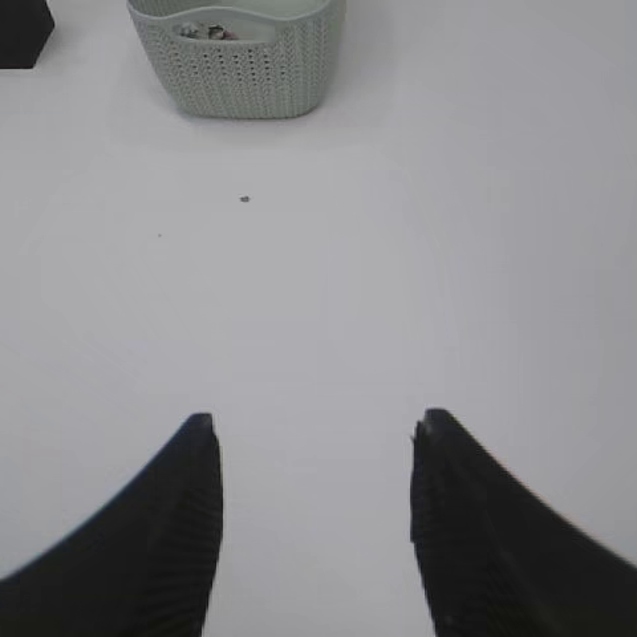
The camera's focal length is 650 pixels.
Measured only along the gripper's pointing direction, how far away from the fingertips is the basket at (x=240, y=55) in centimeters? about 38.4 cm
Estimate the left/right move needed to align the gripper with the basket at (x=240, y=55). Use centimeters. 4.3 cm left
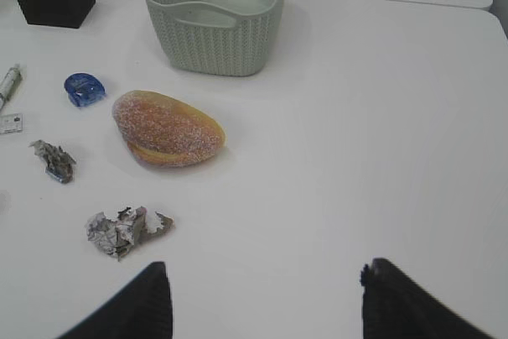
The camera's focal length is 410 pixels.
Measured only along the gripper's pointing direction, how far away from the fingertips is the wad at (x=121, y=229) in centimeters? about 21.5 cm
Estimate the left/right move needed to align the gripper with the basket at (x=214, y=38). Use centimeters. 5.0 cm left
